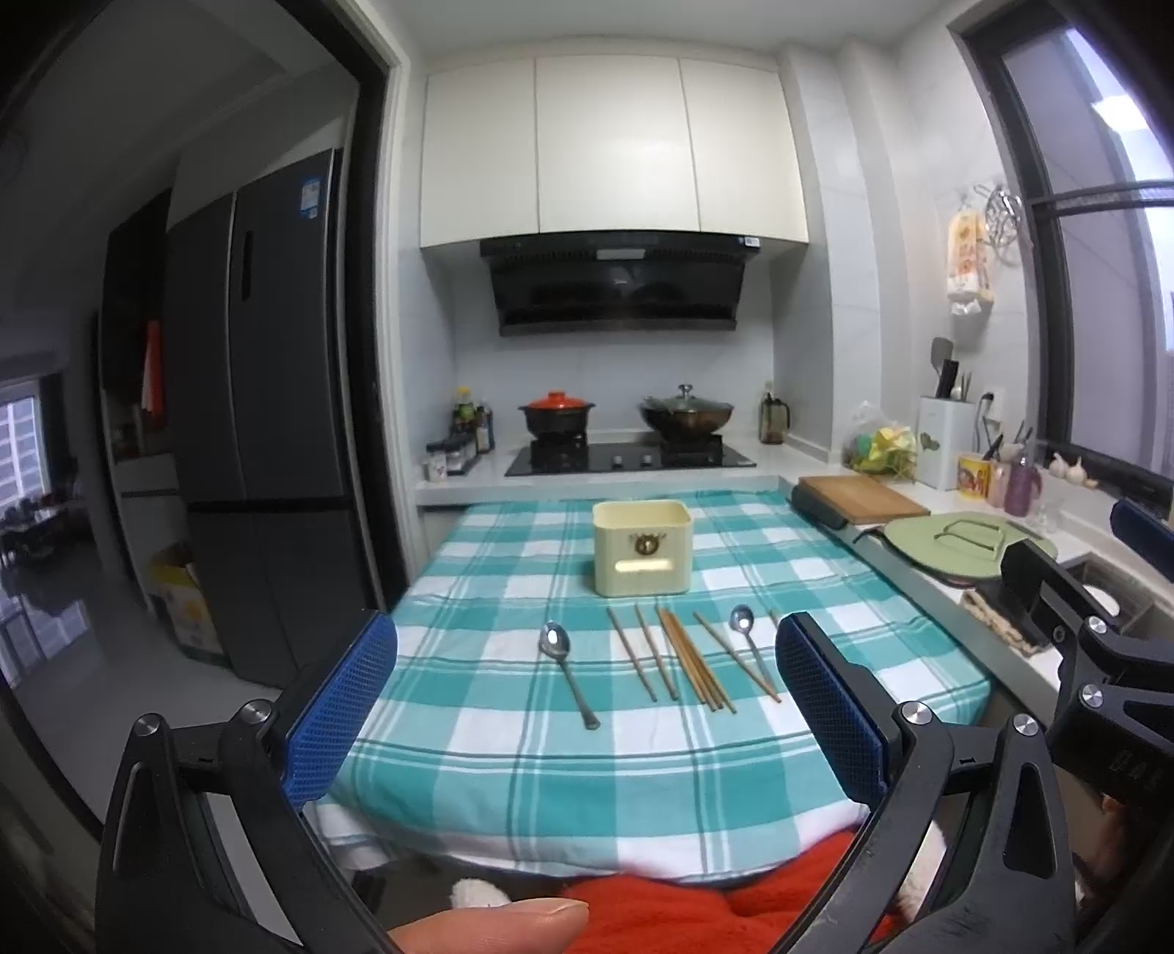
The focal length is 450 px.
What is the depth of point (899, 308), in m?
1.030
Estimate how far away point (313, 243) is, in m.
0.966
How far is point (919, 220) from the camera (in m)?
0.892
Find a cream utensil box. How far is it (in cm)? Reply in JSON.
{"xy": [642, 538], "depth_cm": 69.5}
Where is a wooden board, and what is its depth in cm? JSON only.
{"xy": [862, 498], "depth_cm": 87.9}
